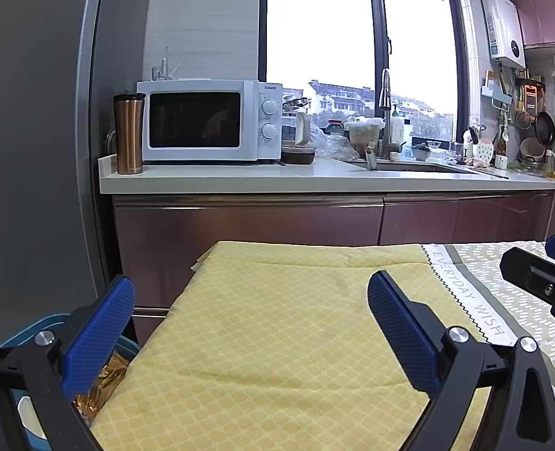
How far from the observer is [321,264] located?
44.0 cm

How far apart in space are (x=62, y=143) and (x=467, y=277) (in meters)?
0.800

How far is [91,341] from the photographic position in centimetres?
7.1

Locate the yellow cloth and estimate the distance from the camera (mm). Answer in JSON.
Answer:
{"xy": [272, 360], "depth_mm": 248}

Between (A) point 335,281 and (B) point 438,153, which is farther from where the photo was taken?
(B) point 438,153

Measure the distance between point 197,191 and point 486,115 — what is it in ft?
6.271

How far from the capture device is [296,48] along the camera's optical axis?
4.039 feet

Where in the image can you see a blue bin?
(32,329)

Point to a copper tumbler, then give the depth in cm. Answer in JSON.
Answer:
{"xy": [129, 134], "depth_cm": 61.9}

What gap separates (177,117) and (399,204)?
2.318 ft

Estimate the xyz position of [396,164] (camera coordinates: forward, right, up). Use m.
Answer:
(1.225, 0.547, 0.266)

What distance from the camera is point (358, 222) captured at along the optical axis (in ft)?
2.575

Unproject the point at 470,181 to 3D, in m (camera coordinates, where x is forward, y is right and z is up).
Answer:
(0.857, 0.689, 0.132)

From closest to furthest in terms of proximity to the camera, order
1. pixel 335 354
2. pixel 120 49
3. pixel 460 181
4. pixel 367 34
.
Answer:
pixel 335 354 < pixel 120 49 < pixel 460 181 < pixel 367 34

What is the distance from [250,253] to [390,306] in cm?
37.2

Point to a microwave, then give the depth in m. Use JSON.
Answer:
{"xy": [208, 122], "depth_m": 0.802}

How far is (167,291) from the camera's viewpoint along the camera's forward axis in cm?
73.4

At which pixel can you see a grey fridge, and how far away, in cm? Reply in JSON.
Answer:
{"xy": [13, 124], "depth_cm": 41.7}

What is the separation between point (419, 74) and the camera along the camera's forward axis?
4.720ft

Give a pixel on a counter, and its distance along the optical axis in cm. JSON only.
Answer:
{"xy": [319, 179], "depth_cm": 72.1}

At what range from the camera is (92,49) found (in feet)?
1.559

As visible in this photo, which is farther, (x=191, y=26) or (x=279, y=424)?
(x=191, y=26)

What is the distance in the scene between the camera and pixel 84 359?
6.6cm
